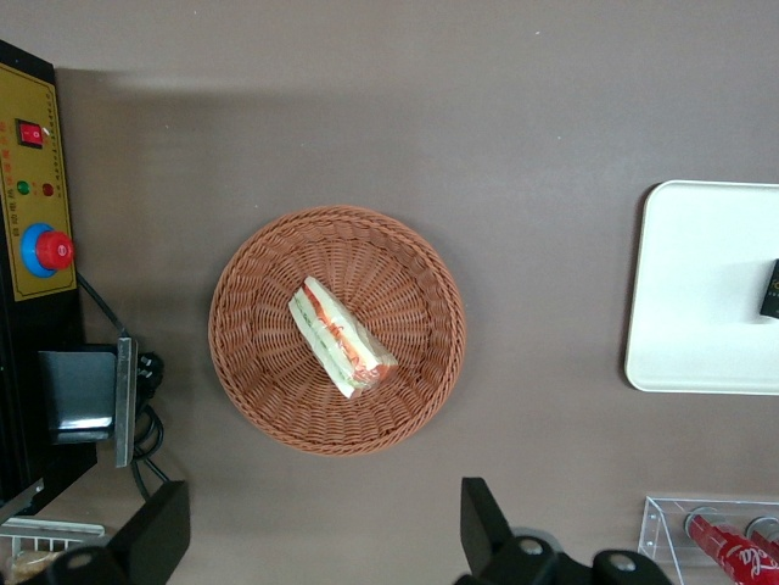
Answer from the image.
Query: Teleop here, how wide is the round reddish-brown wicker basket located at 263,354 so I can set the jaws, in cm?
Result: 29.2 cm
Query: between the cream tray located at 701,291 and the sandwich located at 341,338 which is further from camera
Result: the cream tray
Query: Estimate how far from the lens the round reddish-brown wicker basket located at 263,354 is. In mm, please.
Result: 582 mm
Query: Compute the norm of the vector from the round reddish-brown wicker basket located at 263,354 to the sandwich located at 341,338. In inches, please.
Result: 5.6 in
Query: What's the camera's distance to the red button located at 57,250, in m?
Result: 0.511 m
